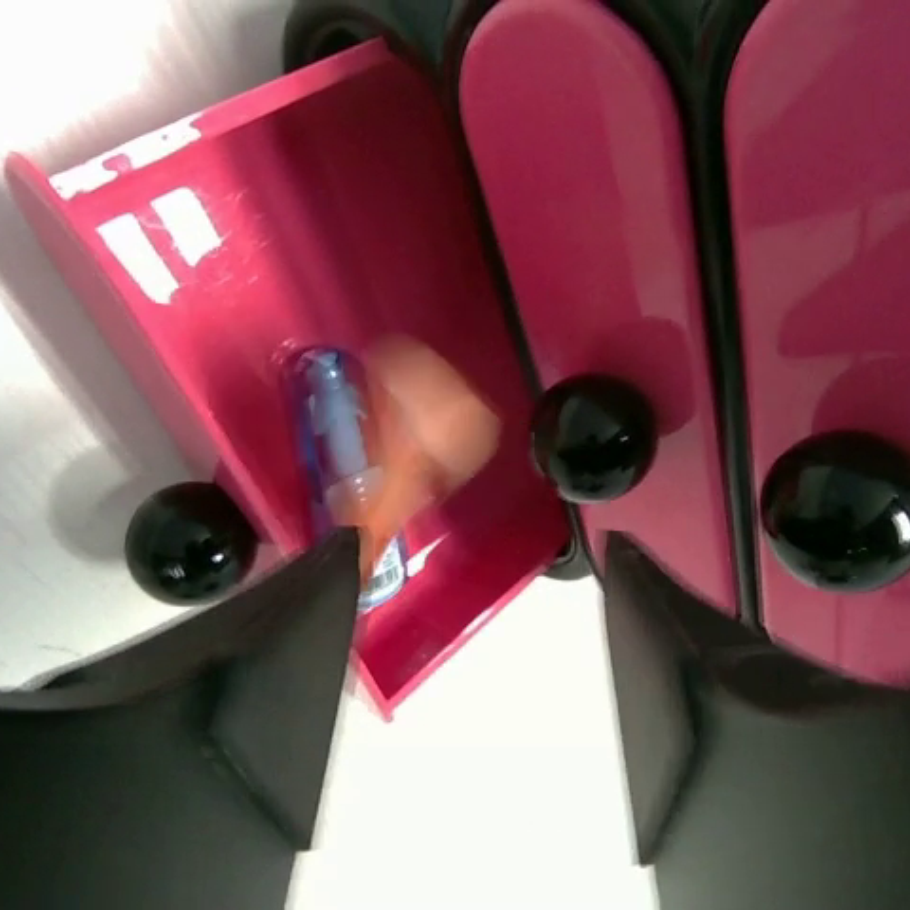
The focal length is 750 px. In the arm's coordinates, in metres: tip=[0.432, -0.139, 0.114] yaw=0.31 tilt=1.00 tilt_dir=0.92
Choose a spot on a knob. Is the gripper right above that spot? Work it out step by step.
Knob: at (846, 520)
Spot straight below the gripper: (233, 449)
Error right in the image ≈ 0.032 m
Error up in the image ≈ 0.012 m (measured in the arm's xy plane; from this camera angle, the point appears below the landing spot)
Image right, in the arm's axes = (cos(yaw), sin(yaw)) = (cos(0.31), sin(0.31)) = (0.952, 0.305)
Image up, in the arm's axes = (-sin(yaw), cos(yaw)) = (-0.305, 0.952)
Move = error right × image right + error up × image up = 0.032 × (0.952, 0.305) + 0.012 × (-0.305, 0.952) = (0.027, 0.021) m
Target = tip + move = (0.432, -0.139) + (0.027, 0.021) = (0.459, -0.118) m
Distance to move = √(0.027² + 0.021²) = 0.034 m
Lined up (within 0.02 m)? 0.034 ≥ 0.02, so no
